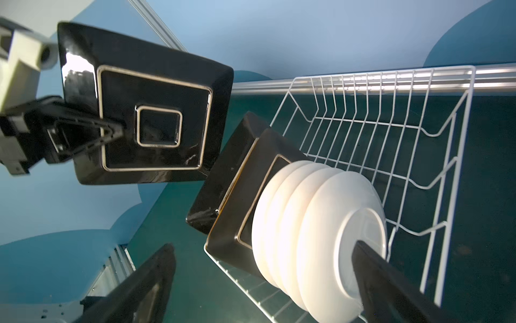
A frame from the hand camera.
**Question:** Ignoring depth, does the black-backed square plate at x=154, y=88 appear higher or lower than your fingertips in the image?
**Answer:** higher

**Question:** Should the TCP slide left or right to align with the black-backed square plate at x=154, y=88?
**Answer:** left

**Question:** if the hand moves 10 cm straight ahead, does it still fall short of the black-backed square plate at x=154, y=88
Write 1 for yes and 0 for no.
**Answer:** 1

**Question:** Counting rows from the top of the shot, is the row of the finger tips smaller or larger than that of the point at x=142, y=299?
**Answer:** smaller

